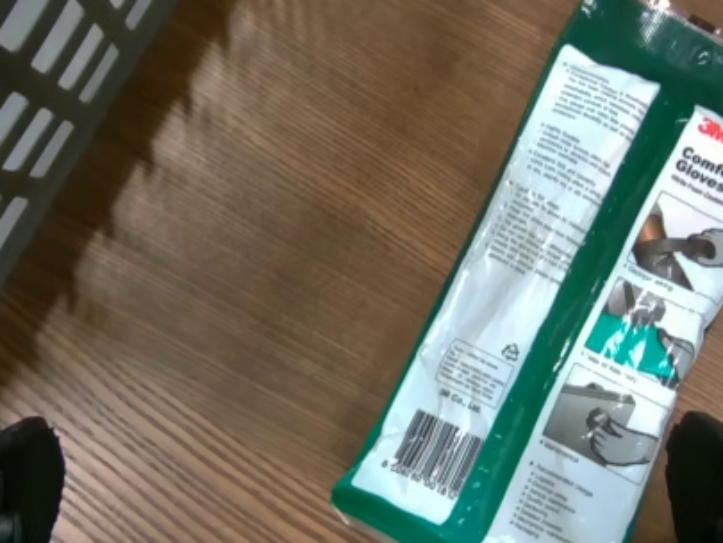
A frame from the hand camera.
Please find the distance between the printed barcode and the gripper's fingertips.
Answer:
approximately 189 mm
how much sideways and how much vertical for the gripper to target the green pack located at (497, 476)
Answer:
right by 62 mm, then down by 145 mm
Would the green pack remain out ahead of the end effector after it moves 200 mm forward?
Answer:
no
